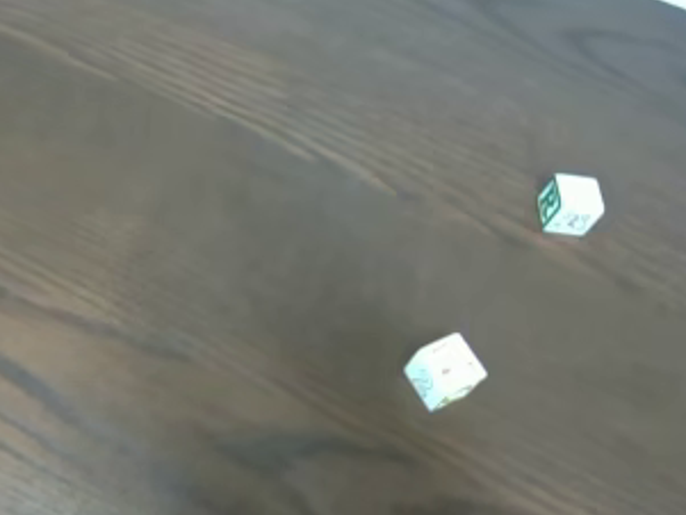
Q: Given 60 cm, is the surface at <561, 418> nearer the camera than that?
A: yes
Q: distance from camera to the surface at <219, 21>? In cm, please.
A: about 59.5 cm
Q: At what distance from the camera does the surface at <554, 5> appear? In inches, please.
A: about 27.8 in
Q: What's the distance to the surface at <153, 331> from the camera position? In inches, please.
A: about 17.0 in
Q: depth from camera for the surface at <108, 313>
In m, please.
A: about 0.431 m
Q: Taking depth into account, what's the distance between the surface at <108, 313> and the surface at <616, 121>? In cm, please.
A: about 43.3 cm
